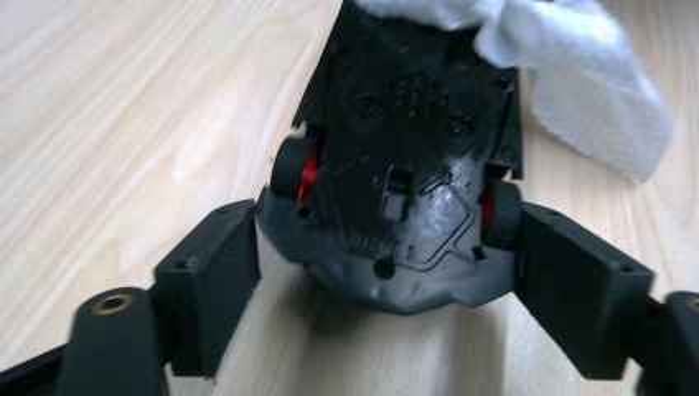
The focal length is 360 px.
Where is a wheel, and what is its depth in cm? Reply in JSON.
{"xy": [501, 198], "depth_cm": 8.2}
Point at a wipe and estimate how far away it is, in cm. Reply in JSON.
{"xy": [597, 104], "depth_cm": 11.4}
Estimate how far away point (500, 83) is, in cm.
9.8
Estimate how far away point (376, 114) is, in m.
0.091
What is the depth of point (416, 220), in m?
0.080
